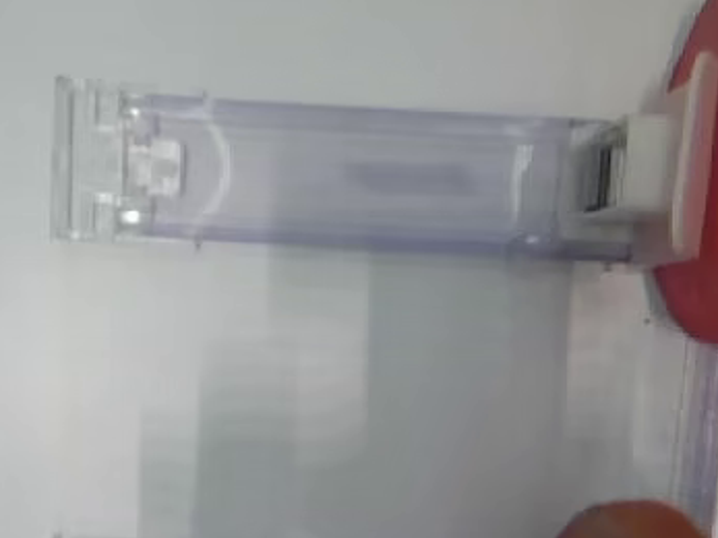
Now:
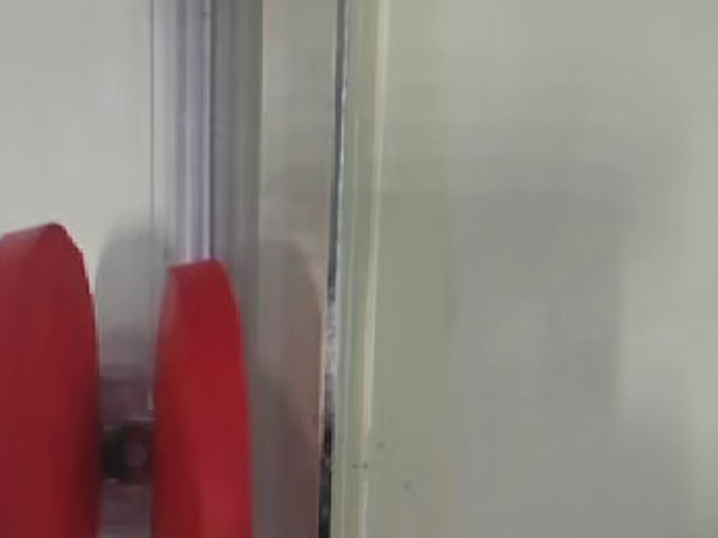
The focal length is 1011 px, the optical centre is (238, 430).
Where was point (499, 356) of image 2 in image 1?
out of view
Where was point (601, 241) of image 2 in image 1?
out of view
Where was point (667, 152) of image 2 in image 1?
out of view
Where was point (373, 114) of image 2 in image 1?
out of view
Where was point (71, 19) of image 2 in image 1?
out of view
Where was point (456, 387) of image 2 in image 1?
out of view
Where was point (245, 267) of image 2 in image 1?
out of view
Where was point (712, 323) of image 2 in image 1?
out of view
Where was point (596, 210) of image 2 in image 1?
out of view
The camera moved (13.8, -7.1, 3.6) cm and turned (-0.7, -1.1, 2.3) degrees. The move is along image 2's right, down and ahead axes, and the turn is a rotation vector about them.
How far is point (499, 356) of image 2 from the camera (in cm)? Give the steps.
Same point in image 1: out of view, so can't triangulate
Estimated depth ≈ 21.3 cm
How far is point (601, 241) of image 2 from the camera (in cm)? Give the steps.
Same point in image 1: out of view, so can't triangulate
Estimated depth ≈ 20.9 cm
